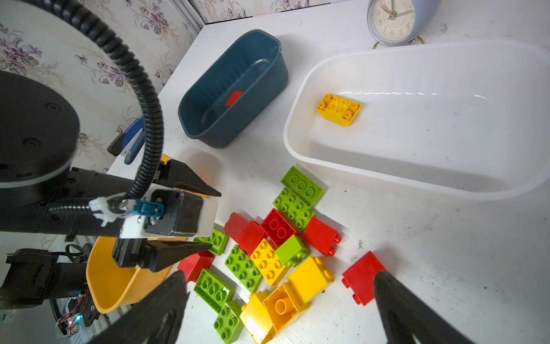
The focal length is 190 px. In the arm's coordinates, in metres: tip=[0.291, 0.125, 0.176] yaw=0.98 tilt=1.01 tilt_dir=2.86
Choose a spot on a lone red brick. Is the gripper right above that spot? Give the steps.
Lone red brick: pixel (361, 277)
Going straight down, the gripper lands at: (335, 276)
Offset right in the image: about 0.030 m
Offset up in the image: about 0.001 m
Image right, in the arm's axes = (cos(yaw), sin(yaw)) = (cos(0.98), sin(0.98)) = (0.557, 0.830)
Image up, in the arm's axes = (-sin(yaw), cos(yaw)) = (-0.830, 0.557)
Move = offset right * image right + offset up * image up = 0.030 * (0.557, 0.830) + 0.001 * (-0.830, 0.557) = (0.016, 0.025) m
Goal = tip + move = (0.291, 0.125) + (0.016, 0.025) = (0.307, 0.150) m
Length of the move = sqrt(0.016^2 + 0.025^2) = 0.030 m
Lined up (within 0.02 m)? 0.030 >= 0.02, so no
